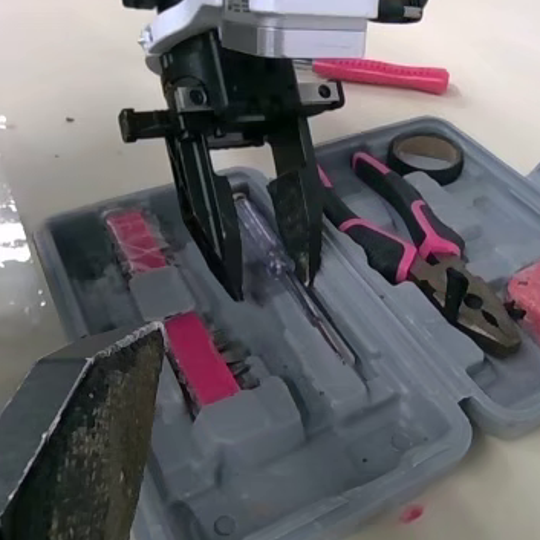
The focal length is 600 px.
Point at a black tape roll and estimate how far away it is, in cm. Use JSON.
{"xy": [429, 152], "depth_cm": 35.2}
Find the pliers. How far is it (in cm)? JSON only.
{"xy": [432, 265], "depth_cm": 27.4}
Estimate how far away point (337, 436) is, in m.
0.23
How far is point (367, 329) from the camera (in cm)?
24.6
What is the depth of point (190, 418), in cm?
22.2
